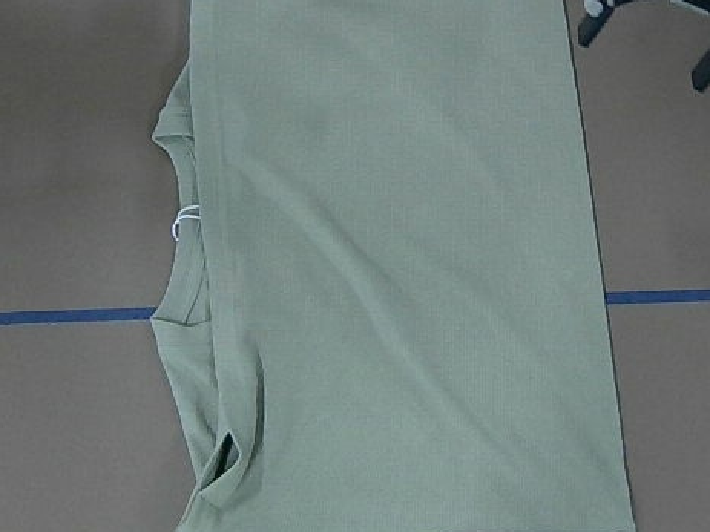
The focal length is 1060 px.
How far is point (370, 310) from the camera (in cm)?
81.5
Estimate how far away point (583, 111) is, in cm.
91.1
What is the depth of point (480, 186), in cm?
86.2
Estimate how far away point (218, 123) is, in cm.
87.3
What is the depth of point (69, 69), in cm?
91.5
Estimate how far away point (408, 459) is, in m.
0.778
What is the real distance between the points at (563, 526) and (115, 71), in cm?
52.4
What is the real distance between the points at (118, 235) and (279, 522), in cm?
26.4
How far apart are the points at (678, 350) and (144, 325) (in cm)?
41.7
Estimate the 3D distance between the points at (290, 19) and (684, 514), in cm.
51.5
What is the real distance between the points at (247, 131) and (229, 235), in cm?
9.5
